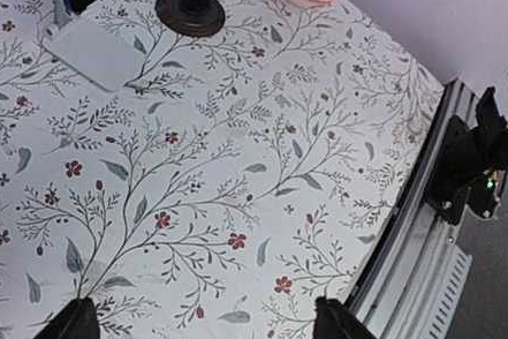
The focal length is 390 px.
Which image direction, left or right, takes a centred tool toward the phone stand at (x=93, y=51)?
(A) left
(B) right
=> (A)
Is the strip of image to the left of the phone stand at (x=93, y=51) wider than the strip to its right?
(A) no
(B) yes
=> (A)
